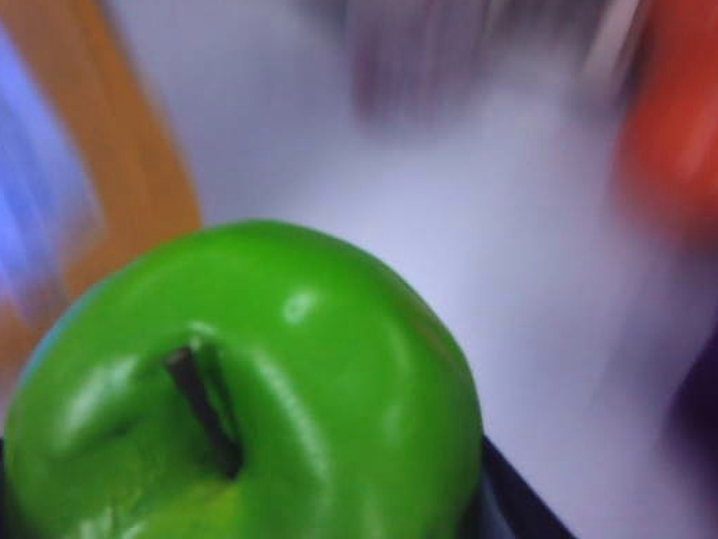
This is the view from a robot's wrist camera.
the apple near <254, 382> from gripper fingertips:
1.8 cm
